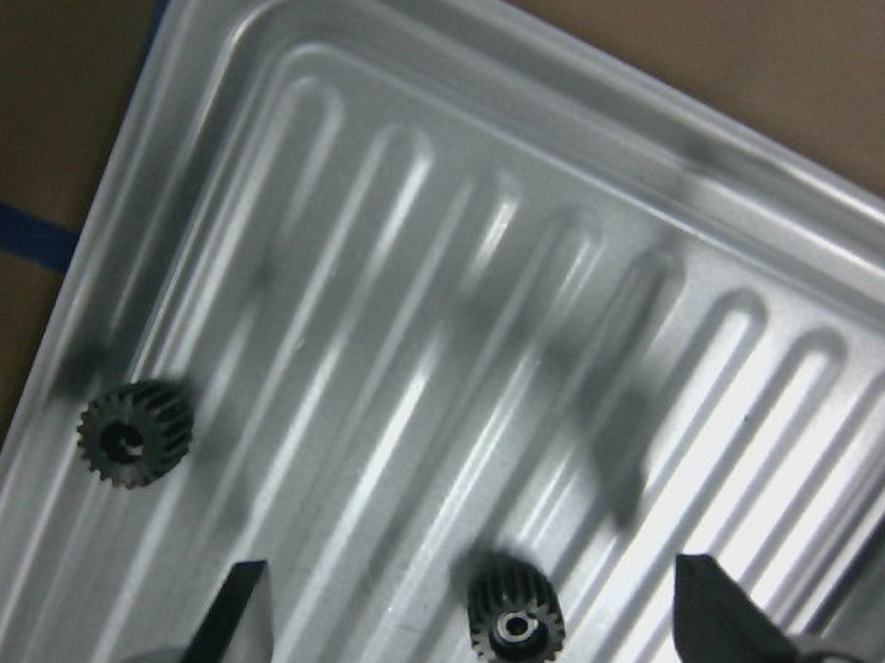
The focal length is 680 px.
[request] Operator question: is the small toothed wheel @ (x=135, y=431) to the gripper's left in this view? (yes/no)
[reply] yes
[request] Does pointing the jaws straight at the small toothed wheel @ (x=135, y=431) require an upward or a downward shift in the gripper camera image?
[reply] up
